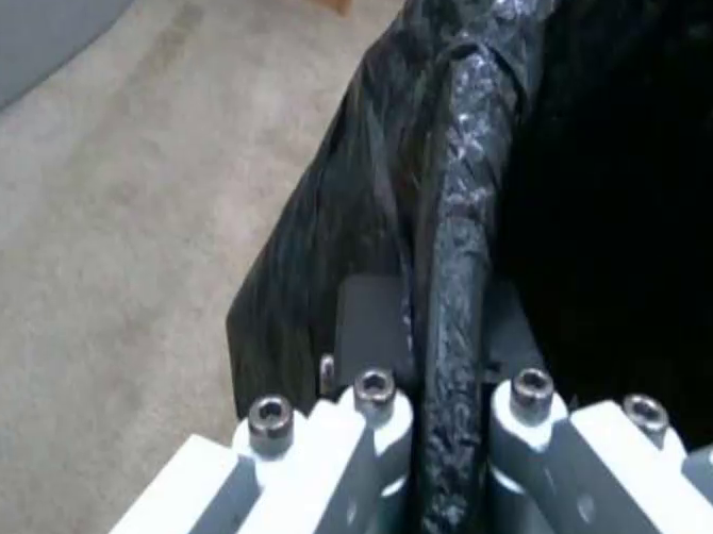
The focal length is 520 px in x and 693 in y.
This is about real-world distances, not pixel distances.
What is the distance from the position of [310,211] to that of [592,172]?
10.7 centimetres

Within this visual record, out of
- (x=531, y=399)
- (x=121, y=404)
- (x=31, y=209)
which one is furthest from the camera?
(x=31, y=209)

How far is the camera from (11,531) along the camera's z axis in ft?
1.463

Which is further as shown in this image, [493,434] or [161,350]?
[161,350]

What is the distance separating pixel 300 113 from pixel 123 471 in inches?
23.17

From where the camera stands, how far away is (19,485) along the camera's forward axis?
1.534ft

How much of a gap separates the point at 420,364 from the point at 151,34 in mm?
993

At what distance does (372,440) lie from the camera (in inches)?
3.38

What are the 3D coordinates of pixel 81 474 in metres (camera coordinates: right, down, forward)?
(-0.254, 0.145, 0.489)

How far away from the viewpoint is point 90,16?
85.5cm

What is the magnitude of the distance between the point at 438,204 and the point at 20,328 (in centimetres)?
58.6

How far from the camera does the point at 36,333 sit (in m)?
0.555

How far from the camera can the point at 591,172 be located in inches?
7.43

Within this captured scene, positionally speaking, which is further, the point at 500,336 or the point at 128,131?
the point at 128,131

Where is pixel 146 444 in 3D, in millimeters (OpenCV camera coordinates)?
(-208, 132, 523)

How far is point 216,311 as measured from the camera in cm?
63.9

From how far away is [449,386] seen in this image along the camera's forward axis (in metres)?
0.090

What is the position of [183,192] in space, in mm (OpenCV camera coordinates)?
(-243, -80, 744)

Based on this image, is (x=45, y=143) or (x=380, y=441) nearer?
(x=380, y=441)

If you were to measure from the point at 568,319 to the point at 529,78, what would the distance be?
0.131m

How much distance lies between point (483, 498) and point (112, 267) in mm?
628

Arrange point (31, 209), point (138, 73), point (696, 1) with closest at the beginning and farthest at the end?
point (696, 1) < point (31, 209) < point (138, 73)

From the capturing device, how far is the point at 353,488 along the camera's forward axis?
7.9 centimetres
